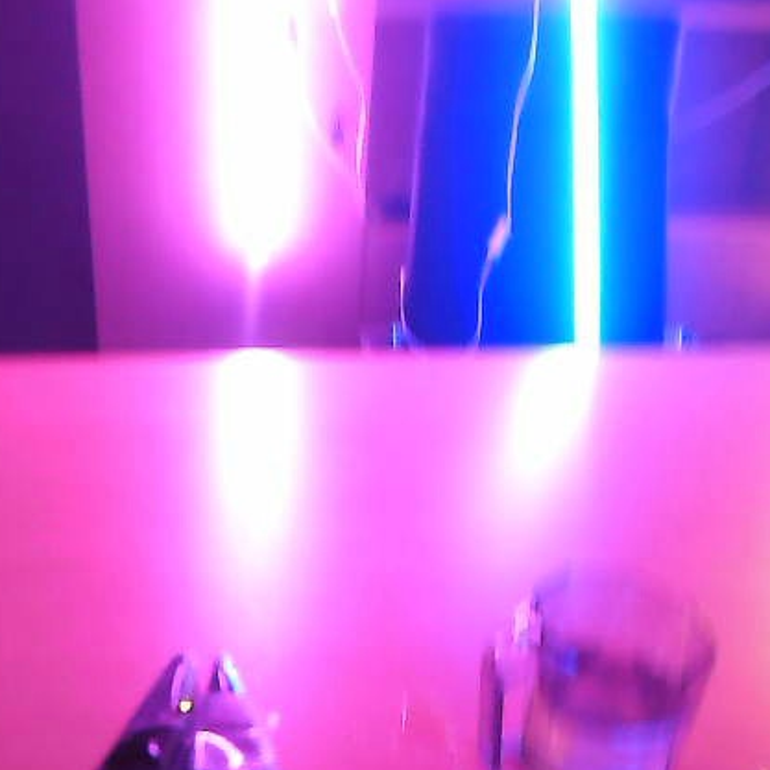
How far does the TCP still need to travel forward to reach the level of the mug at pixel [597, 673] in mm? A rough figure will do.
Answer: 206 mm
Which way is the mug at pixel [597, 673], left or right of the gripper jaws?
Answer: Right
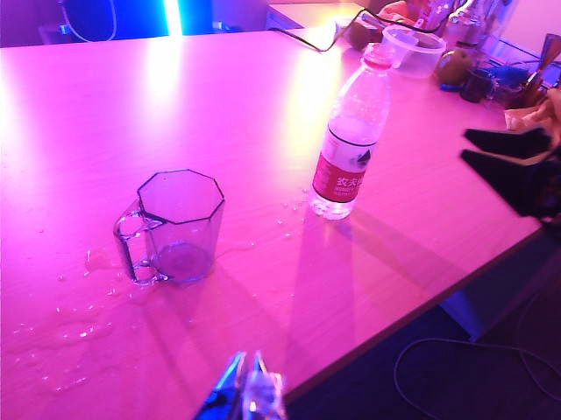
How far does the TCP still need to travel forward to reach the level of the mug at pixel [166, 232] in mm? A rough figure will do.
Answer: 246 mm
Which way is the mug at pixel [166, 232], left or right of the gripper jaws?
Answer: Left
